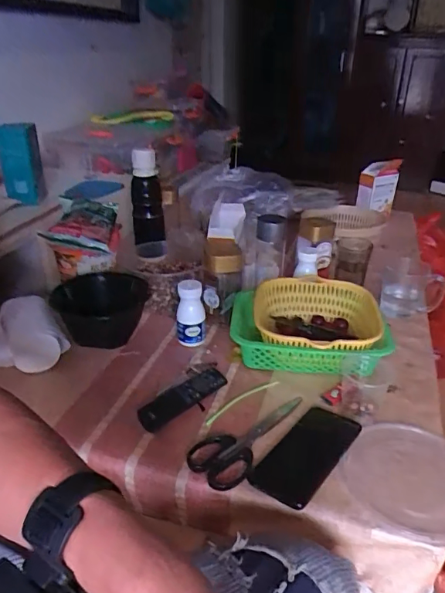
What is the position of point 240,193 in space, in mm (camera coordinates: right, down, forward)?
(49, -276, 1241)

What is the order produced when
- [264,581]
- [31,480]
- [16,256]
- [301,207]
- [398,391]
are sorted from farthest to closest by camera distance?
[301,207] > [16,256] > [398,391] > [264,581] > [31,480]

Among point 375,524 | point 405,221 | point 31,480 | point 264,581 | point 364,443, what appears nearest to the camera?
point 31,480

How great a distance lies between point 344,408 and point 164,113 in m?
1.45

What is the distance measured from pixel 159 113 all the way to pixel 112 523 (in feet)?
5.70

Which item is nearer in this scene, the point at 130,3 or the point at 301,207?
the point at 301,207

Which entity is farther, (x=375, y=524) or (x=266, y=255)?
(x=266, y=255)

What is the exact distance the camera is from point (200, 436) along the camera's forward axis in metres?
0.61

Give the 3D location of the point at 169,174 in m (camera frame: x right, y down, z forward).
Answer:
(-0.222, -0.514, 1.950)

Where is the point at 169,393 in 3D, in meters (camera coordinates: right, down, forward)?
(-0.076, 0.139, 0.666)

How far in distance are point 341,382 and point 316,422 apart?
0.266 feet

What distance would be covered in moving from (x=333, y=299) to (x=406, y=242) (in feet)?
2.72

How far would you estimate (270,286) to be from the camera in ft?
2.77

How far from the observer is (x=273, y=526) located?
0.55 m

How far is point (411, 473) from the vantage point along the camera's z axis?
0.56m

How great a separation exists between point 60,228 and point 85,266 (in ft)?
0.36

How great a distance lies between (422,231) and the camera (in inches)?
80.01

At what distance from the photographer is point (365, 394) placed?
2.137 ft

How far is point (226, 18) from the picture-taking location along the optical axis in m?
2.54

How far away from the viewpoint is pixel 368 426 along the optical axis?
624 millimetres

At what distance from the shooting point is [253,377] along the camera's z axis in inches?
28.52

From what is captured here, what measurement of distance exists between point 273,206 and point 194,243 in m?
0.28

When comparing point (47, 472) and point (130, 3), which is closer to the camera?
point (47, 472)
